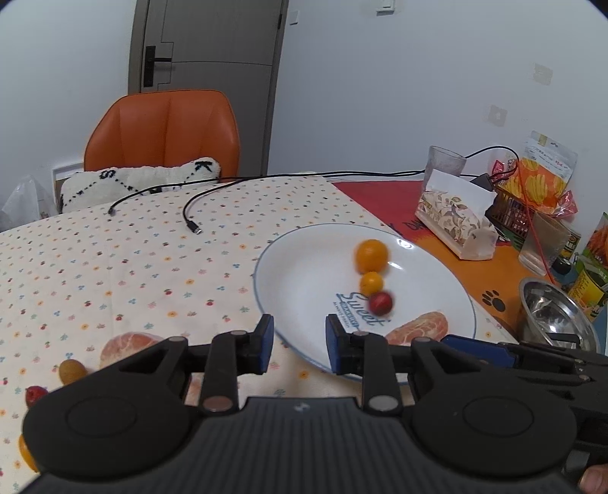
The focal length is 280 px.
Say the depth of the large orange at column 372, row 252. Round it. -> The camera is separated from the large orange at column 372, row 252 by 29 cm.
How wide is the dark red round fruit at column 380, row 302 from the gripper's point of view? Round it. -> The real width of the dark red round fruit at column 380, row 302 is roughly 2 cm.
